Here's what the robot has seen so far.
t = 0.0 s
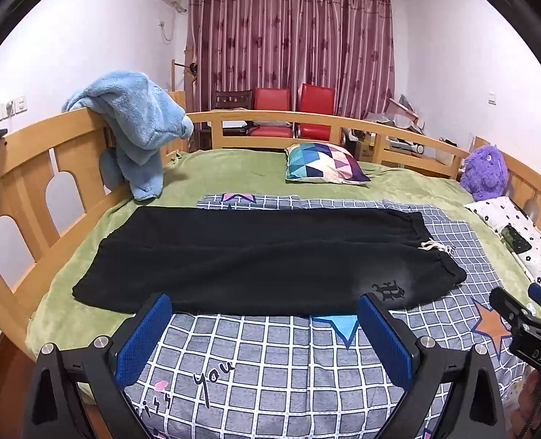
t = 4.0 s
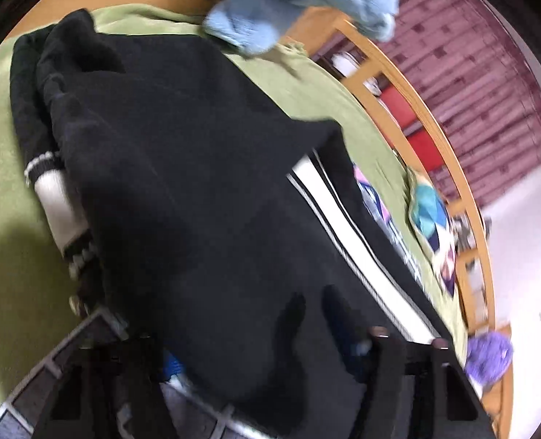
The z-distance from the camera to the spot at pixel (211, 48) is 20.3cm.
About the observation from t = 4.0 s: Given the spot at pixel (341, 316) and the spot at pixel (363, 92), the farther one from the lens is the spot at pixel (363, 92).
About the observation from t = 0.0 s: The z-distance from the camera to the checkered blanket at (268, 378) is 27.1cm.
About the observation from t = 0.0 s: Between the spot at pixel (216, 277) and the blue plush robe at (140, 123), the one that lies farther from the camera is the blue plush robe at (140, 123).
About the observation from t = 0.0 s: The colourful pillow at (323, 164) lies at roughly 92.0cm from the camera.
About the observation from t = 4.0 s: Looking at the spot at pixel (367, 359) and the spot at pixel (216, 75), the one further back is the spot at pixel (216, 75).
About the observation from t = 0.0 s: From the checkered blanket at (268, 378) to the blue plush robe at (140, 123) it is 73.7cm.
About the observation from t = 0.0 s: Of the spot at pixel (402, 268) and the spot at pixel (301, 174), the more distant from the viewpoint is the spot at pixel (301, 174).
